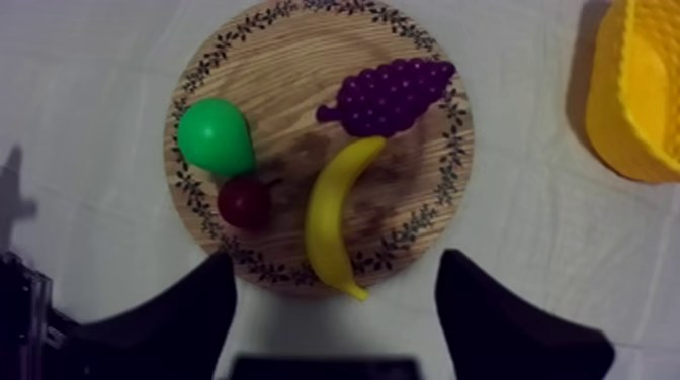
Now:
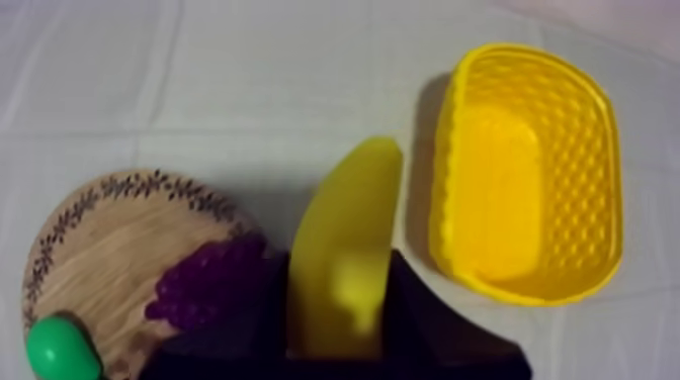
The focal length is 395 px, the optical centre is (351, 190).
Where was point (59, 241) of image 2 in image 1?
[240, 39]
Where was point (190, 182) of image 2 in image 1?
[395, 12]
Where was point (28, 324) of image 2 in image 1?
[176, 114]
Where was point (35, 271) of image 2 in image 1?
[203, 63]
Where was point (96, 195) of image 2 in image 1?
[294, 5]
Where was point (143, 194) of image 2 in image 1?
[346, 12]
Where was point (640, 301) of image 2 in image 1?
out of view
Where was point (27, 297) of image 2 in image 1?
[184, 87]
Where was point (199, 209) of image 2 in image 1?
[401, 35]
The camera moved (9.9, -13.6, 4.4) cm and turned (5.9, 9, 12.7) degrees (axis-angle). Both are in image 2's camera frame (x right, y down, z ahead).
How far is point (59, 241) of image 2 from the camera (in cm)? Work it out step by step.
Same point in image 1: (240, 39)
Lens distortion: too large to triangulate
Estimated depth ~ 31.9 cm
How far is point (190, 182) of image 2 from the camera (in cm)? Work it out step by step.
Same point in image 1: (395, 12)
Lens distortion: too large to triangulate
Estimated depth ~ 34.5 cm
